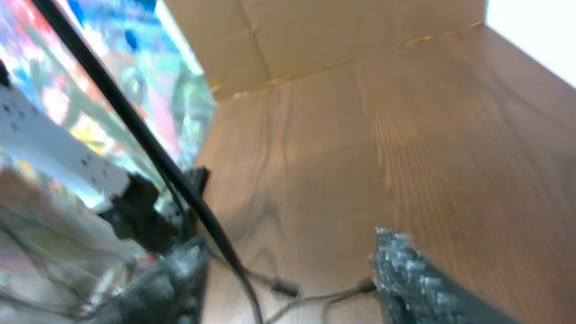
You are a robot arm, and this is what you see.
The spot at pixel x=458, y=218 appears at a camera distance of 41 cm.
The camera depth at the spot at pixel x=346, y=184 is 53 cm.
The camera is separated from the spot at pixel x=144, y=297 by 6 cm.
From the lens, the spot at pixel x=56, y=85 is about 103 cm away.
For the spot at pixel x=165, y=133 versus the spot at pixel x=508, y=221, the deeper object is the spot at pixel x=165, y=133.
From the spot at pixel x=508, y=221 to the spot at pixel x=458, y=218 it is 6 cm.
The range from the camera to the spot at pixel x=532, y=57 is 61 cm.
A straight line from the spot at pixel x=346, y=184 to the spot at pixel x=165, y=133 would be 84 cm long.
